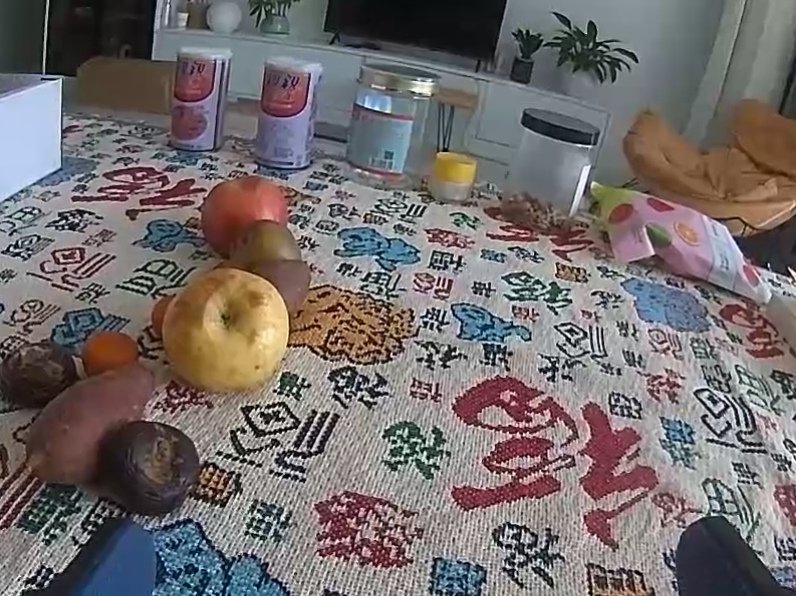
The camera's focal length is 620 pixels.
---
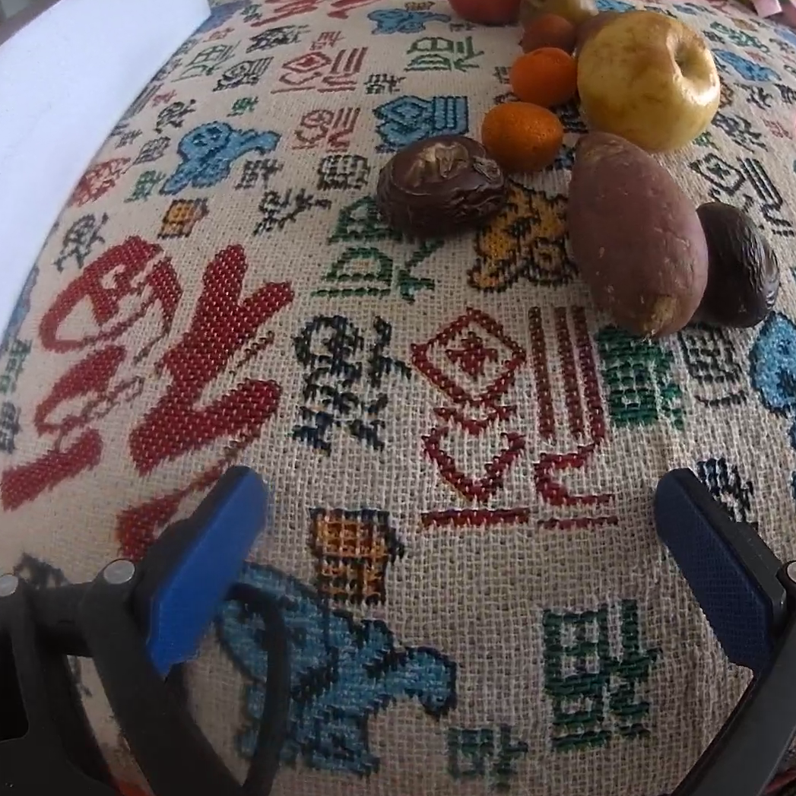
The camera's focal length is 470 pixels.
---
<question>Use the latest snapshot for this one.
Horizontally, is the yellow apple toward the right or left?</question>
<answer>right</answer>
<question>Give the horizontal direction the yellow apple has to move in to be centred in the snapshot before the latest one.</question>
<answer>right</answer>
